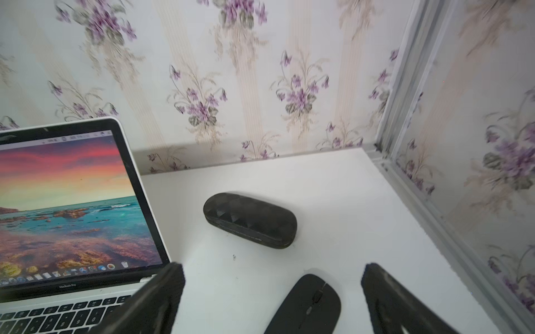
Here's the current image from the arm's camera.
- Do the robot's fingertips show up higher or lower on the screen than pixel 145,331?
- The robot's fingertips are higher in the camera image.
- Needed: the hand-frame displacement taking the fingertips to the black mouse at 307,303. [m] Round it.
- Move 0.04m to the right, 0.14m down and 0.06m forward.
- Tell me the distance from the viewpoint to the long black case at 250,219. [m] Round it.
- The long black case at 250,219 sits about 0.28m away.
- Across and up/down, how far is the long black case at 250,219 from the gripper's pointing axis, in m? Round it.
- To line the gripper up with the long black case at 250,219 in its own frame, it should move 0.03m to the left and 0.11m down.
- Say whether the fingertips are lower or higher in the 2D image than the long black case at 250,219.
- The fingertips are lower in the 2D image.
